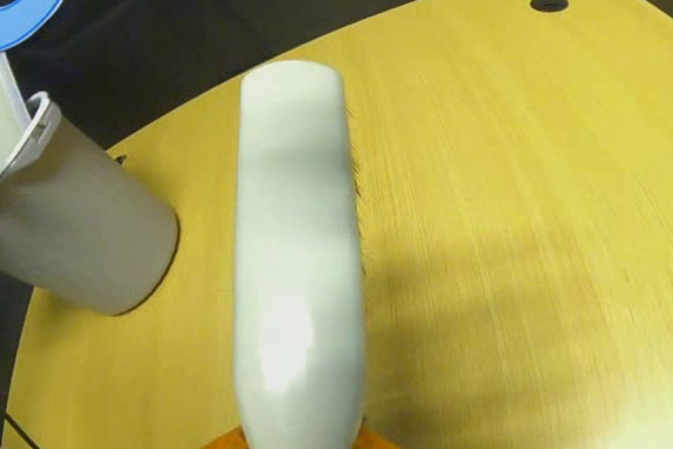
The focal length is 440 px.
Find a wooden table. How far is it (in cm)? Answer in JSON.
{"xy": [588, 262], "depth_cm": 26.8}
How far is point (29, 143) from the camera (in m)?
0.346
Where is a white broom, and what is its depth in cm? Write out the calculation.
Pixel: (296, 306)
Endpoints: (237, 402), (361, 402)
Size in the image = 361 - 237 = 124 px
Real size ≈ 3.0 cm
Depth = focal length * real size / size in the image = 440 * 3.0 / 124 = 10.6 cm
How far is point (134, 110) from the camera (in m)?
0.741
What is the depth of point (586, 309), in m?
0.254
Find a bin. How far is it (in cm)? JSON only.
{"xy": [72, 221], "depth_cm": 41.9}
